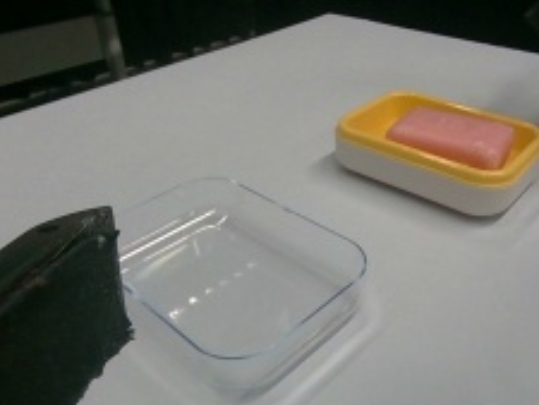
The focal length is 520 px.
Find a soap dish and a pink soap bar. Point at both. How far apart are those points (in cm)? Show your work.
Soap dish: pixel (238, 271), depth ≈ 28.7 cm
Pink soap bar: pixel (461, 137), depth ≈ 33.4 cm
Difference across the image ≈ 15.7 cm
Depth difference = 33.4 - 28.7 = 4.7 cm
Total distance = √(difference across the image² + depth difference²) = √(15.7² + 4.7²) = 16.4 cm
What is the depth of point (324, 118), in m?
0.459
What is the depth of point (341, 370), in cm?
23.2
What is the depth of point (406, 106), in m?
0.411
